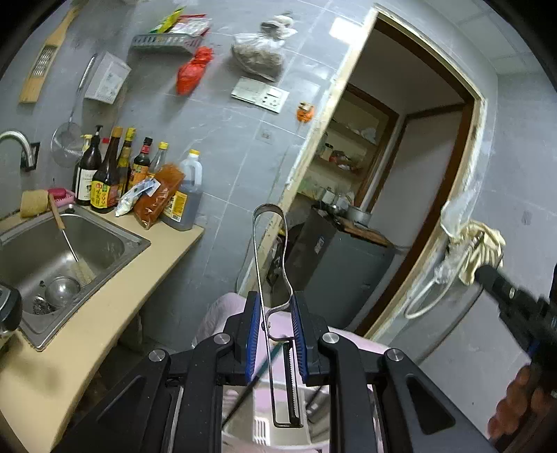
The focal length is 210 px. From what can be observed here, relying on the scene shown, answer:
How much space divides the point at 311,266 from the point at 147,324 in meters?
0.980

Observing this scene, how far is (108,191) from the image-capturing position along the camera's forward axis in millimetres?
482

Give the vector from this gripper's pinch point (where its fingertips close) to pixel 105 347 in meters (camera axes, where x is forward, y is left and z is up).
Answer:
(0.082, 0.251, -0.120)

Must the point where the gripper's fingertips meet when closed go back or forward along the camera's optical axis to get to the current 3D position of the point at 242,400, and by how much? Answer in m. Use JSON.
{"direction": "forward", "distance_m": 0.045}

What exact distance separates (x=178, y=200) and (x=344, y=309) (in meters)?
1.203

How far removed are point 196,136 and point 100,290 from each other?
553 mm

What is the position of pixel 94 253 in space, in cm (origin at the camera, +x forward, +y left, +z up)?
(44.4, 51.3, -3.0)

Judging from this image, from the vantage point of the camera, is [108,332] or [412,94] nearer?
[108,332]

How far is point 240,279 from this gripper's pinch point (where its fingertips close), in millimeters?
708

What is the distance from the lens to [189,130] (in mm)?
608

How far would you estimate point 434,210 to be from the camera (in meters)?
0.822

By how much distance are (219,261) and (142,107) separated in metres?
0.677

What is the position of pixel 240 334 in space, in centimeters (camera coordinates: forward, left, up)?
(8.2, 1.4, -3.8)

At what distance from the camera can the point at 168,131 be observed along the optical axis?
60.5 centimetres

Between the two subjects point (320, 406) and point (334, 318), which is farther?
point (334, 318)

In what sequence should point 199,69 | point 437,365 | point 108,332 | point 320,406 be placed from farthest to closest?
point 437,365
point 199,69
point 108,332
point 320,406

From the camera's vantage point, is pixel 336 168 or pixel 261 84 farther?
pixel 336 168

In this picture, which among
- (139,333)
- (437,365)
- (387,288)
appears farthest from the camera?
(387,288)

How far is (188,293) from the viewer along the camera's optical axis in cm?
82.6

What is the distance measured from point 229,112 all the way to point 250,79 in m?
0.133

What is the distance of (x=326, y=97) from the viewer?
22.92 inches

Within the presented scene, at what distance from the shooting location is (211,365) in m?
0.063

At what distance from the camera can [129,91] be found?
1.713ft

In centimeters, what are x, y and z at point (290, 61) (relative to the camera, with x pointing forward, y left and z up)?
(52.6, -5.2, 60.6)

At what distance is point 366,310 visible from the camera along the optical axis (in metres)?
1.270

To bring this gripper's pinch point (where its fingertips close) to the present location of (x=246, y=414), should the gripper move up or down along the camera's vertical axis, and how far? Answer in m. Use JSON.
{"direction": "down", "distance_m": 0.134}

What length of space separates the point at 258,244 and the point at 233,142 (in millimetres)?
364
